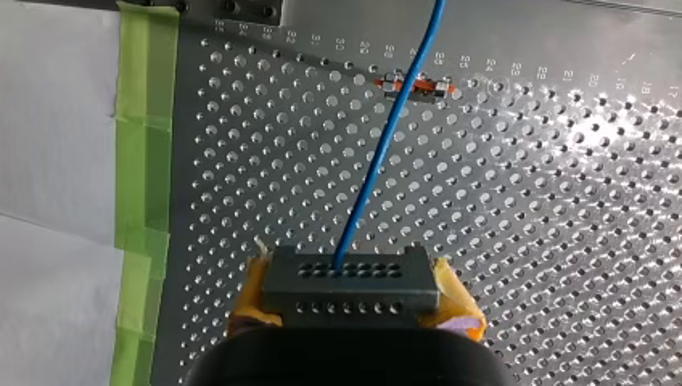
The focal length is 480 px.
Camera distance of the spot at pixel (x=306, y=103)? 16 inches.
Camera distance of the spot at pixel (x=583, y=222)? 16 inches.
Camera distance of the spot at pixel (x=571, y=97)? 15 inches.
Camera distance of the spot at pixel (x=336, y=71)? 16 inches.
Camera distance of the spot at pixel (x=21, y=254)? 19 inches.
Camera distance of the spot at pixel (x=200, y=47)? 16 inches.
